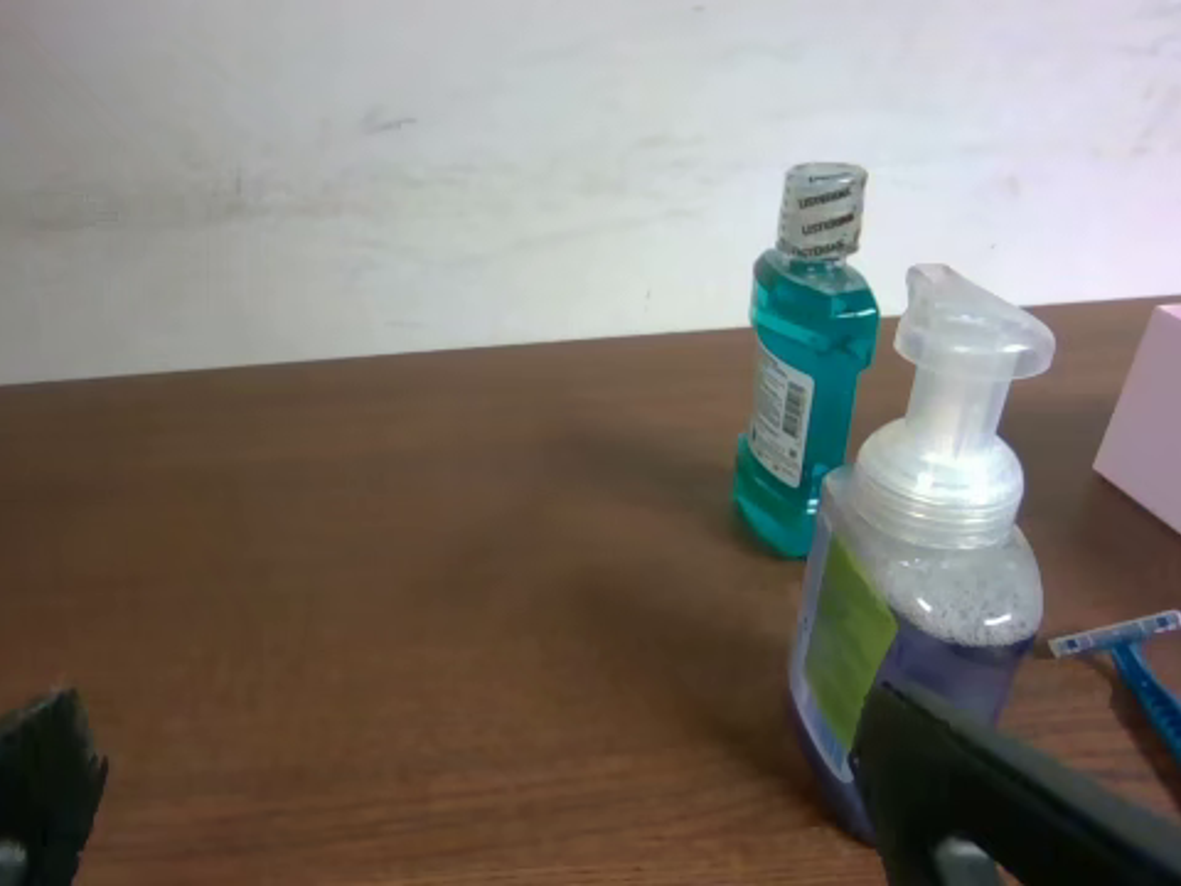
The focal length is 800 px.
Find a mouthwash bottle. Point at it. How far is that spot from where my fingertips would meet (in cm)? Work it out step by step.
Where the fingertips would meet: at (475, 727), depth ≈ 9.5 cm
Mouthwash bottle: at (813, 303), depth ≈ 33.1 cm
Ahead = object depth - fingertip depth = 33.1 - 9.5 = 23.6 cm
Right of the fingertips ≈ 13.8 cm
Down from the fingertips ≈ -9.2 cm
Straight-line distance = √(ahead² + right² + down²) = √(23.6² + 13.8² + (-9.2)²) = 28.8 cm
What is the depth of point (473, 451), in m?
0.495
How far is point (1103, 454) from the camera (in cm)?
42.7
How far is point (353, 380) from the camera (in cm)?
59.8
